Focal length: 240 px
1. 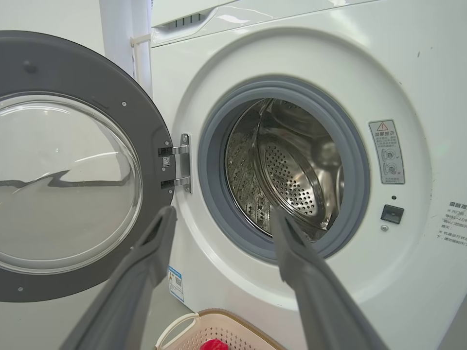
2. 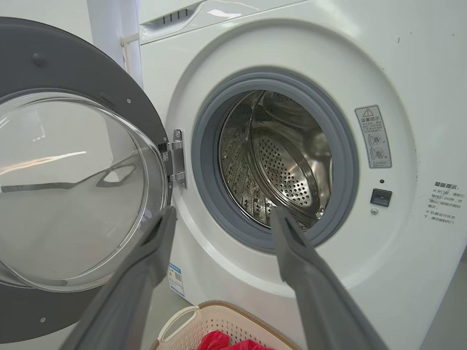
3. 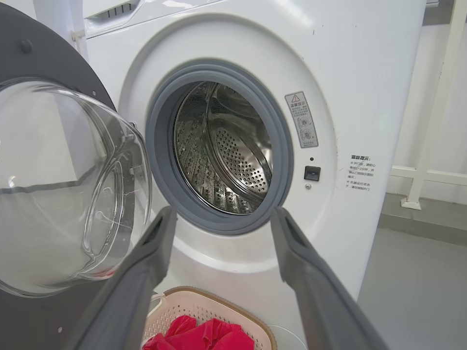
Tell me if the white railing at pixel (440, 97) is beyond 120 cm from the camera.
Nope.
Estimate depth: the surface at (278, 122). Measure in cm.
Estimated at 36.7 cm.
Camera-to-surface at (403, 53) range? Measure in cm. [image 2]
About 26.3 cm.
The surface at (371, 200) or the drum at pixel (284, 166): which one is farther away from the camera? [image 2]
That's the drum at pixel (284, 166).
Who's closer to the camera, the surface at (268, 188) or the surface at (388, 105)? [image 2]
The surface at (388, 105) is nearer.
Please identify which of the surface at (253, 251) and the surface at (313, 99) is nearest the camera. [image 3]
Going with the surface at (313, 99).
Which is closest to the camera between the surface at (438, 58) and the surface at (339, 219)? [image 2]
I'd say the surface at (438, 58).
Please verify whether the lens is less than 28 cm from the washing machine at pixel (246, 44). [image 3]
Nope.
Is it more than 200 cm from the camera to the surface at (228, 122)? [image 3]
Nope.
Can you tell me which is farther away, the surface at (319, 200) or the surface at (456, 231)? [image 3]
The surface at (456, 231) is more distant.
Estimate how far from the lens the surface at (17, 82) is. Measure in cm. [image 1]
I'd estimate 30.8 cm.
